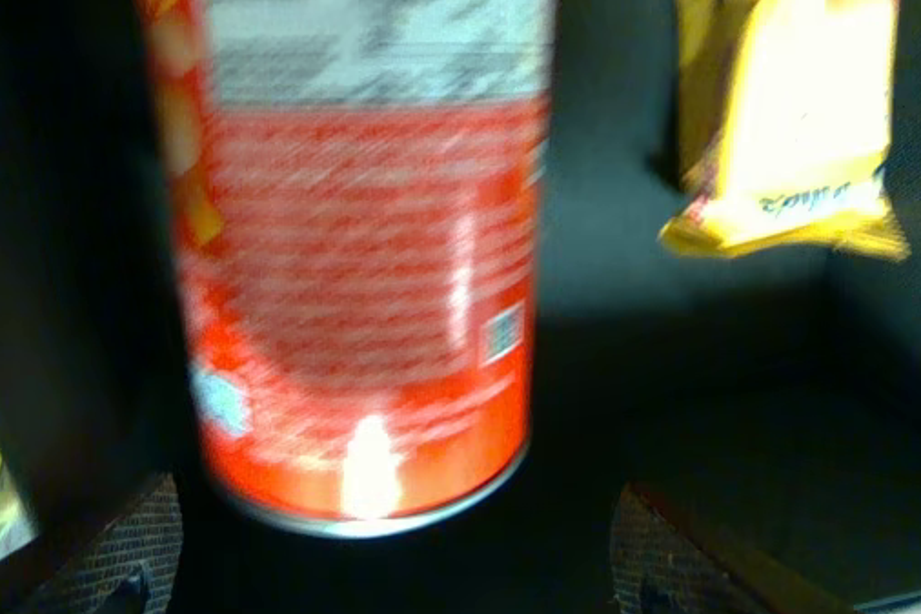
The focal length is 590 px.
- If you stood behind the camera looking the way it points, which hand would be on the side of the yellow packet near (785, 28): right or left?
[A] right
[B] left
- [A]
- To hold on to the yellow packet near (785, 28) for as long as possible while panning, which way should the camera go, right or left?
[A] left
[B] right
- [B]
